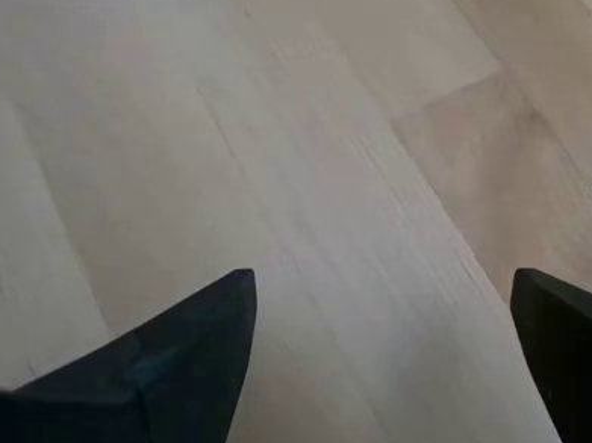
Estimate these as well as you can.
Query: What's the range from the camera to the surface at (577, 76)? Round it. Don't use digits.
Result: Sixteen centimetres.
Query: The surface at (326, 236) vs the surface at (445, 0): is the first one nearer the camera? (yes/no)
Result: Yes.
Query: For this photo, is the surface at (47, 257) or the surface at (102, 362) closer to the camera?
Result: The surface at (102, 362).
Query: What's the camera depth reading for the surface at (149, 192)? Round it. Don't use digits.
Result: Fourteen centimetres.
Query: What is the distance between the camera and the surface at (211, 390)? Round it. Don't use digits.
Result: Eight centimetres.
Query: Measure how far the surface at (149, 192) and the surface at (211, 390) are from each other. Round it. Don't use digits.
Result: Seven centimetres.
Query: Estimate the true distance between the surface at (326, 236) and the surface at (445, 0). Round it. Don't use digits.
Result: Ten centimetres.
